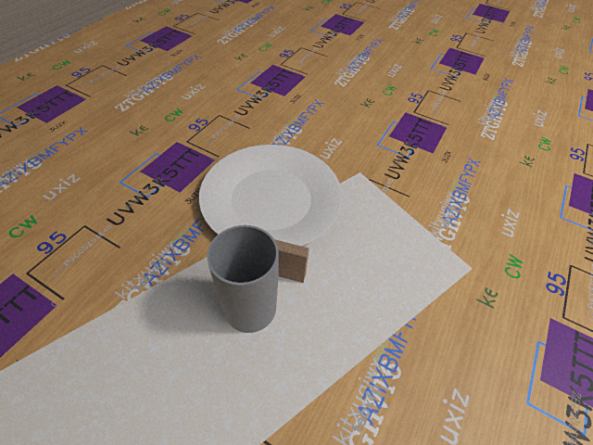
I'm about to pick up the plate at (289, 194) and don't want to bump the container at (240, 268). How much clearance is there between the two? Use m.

~0.039 metres

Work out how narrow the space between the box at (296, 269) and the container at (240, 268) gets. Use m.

~0.017 metres

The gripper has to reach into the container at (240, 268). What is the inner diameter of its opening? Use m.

~0.063 metres

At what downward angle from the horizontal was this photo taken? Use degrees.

~52°

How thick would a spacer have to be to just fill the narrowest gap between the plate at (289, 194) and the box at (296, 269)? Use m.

~0.010 metres

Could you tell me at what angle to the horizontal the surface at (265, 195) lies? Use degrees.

~0°

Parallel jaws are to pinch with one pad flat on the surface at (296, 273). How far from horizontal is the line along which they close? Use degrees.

~0°

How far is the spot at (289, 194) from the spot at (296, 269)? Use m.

~0.148 metres

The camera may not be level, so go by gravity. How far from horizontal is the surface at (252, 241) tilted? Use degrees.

~90°

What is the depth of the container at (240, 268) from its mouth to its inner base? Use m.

~0.115 metres

